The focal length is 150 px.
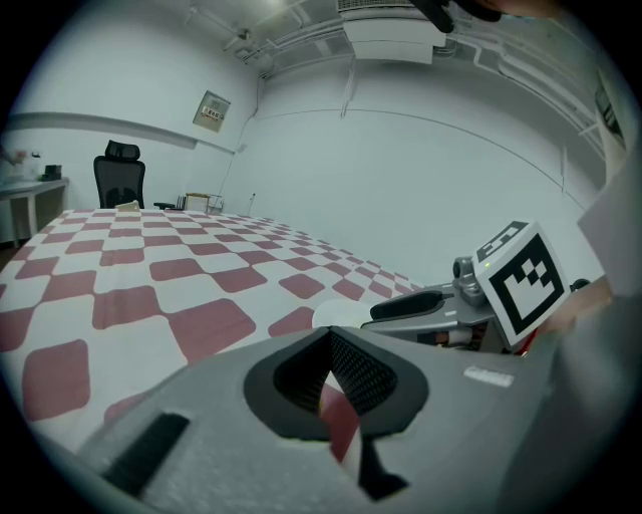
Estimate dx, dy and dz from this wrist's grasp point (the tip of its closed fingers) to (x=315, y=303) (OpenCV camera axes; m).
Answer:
(-0.023, 0.027, 0.136)

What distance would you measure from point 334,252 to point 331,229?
0.951 meters

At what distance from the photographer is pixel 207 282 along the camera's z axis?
7.64 inches

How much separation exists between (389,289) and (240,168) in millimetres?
2718

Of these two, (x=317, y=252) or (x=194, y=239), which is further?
(x=317, y=252)

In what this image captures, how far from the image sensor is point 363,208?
137.2 cm

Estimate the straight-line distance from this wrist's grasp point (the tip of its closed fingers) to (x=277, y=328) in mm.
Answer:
96

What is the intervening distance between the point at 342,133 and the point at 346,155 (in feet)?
0.958

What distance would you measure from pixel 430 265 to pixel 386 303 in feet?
4.251

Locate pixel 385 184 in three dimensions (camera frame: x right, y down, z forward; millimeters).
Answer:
(561, -655, 1259)

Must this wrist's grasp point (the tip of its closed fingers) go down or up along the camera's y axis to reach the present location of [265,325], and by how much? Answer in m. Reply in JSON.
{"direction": "down", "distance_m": 0.032}

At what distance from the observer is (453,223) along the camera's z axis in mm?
1045

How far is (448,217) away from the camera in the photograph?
3.470 ft

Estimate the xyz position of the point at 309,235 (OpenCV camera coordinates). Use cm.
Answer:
(-7.9, -10.7, 79.8)

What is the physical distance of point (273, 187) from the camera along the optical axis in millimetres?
1809

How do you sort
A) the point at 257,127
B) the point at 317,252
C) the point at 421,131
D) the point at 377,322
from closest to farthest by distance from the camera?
1. the point at 377,322
2. the point at 317,252
3. the point at 421,131
4. the point at 257,127

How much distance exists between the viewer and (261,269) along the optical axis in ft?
0.967

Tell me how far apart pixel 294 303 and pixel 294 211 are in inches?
63.83

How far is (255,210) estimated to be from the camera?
1986 millimetres

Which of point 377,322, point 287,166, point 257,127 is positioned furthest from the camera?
point 257,127

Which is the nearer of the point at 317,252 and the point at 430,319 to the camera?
the point at 430,319

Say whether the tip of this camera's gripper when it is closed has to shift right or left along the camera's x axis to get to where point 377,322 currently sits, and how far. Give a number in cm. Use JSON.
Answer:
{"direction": "right", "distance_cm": 4.8}

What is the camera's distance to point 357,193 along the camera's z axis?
137.9cm

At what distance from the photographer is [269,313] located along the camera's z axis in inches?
7.43

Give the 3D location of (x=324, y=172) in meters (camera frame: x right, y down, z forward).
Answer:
(0.001, -0.891, 1.497)

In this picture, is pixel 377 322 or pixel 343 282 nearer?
pixel 377 322

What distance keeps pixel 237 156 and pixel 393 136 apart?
239.6 centimetres
